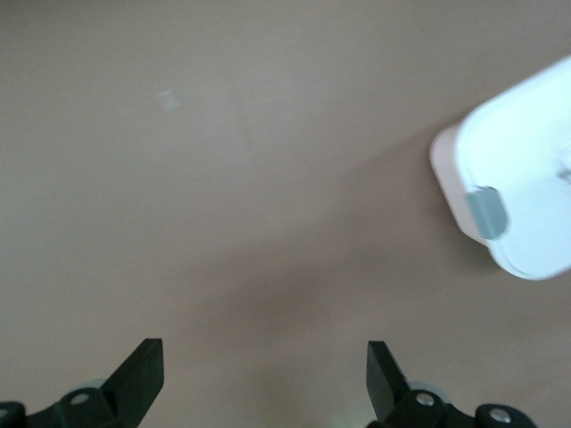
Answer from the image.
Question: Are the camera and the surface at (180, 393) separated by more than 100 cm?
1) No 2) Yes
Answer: 1)

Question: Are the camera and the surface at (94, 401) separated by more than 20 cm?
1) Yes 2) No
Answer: 2)

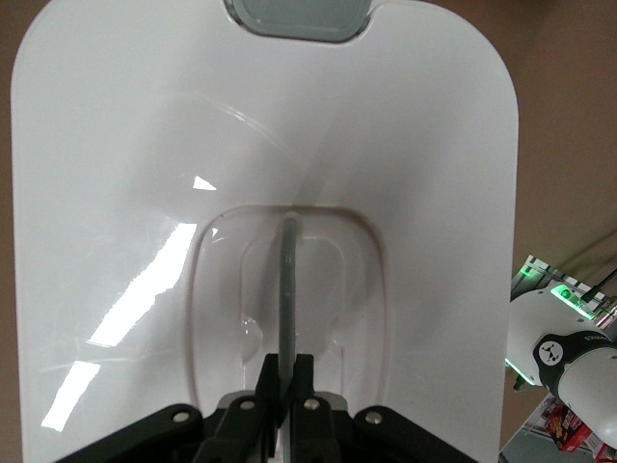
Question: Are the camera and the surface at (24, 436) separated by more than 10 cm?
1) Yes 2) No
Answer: 1)

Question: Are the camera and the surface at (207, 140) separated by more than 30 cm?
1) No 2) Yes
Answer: 1)

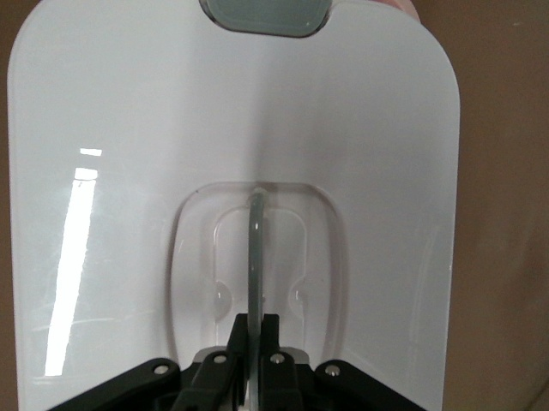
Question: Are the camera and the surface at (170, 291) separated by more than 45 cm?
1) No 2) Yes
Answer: 1)

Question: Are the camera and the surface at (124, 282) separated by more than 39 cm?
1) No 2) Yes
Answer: 1)

